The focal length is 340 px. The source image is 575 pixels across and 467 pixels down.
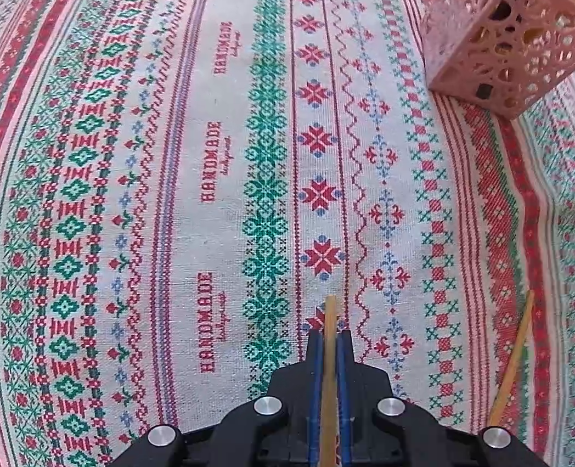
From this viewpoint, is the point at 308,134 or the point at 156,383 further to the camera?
the point at 308,134

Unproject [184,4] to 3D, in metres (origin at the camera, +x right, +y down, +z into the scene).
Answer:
(-0.070, -0.144, 0.171)

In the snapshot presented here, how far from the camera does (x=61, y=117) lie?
145mm

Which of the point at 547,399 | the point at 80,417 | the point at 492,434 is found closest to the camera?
the point at 492,434

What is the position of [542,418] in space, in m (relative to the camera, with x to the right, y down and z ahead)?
(0.147, 0.108, 0.133)

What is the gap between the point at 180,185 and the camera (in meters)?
0.144

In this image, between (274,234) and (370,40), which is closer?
(274,234)

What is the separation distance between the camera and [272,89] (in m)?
0.162

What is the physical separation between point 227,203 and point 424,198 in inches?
3.68

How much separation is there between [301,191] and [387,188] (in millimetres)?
41

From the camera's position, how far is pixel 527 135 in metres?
0.179

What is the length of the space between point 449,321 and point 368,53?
0.156 meters

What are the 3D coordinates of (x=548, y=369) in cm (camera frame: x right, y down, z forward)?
(15.0, 7.8, 14.1)

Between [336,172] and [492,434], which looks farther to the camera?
[336,172]

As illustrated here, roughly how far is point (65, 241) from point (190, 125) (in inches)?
3.12

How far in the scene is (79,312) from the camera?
12.5 centimetres

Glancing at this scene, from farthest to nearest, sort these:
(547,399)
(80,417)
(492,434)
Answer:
(547,399) > (80,417) > (492,434)

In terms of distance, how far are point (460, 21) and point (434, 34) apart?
0.032 metres

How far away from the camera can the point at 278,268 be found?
14.0 centimetres

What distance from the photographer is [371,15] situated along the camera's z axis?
186 millimetres

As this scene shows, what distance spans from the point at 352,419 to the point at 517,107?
0.199 meters

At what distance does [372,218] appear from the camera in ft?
0.494

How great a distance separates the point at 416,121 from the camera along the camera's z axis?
16.8 cm
